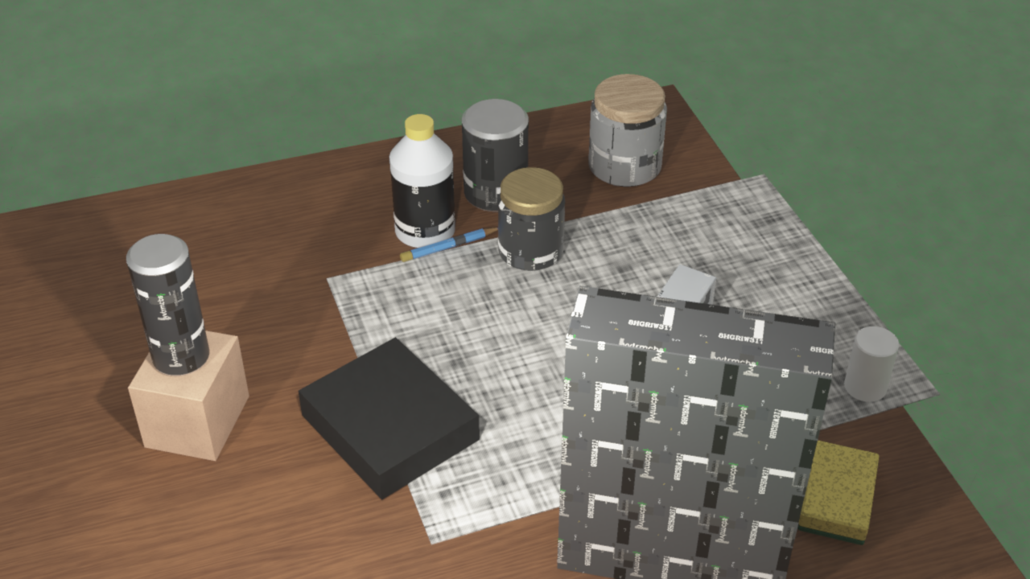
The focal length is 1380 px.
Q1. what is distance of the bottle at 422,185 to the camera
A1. 4.8 feet

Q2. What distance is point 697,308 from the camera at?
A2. 3.4 feet

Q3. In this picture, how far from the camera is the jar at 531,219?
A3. 4.8 feet

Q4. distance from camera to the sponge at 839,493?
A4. 4.1 feet

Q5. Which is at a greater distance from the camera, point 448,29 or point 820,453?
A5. point 448,29

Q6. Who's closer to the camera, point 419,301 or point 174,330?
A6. point 174,330

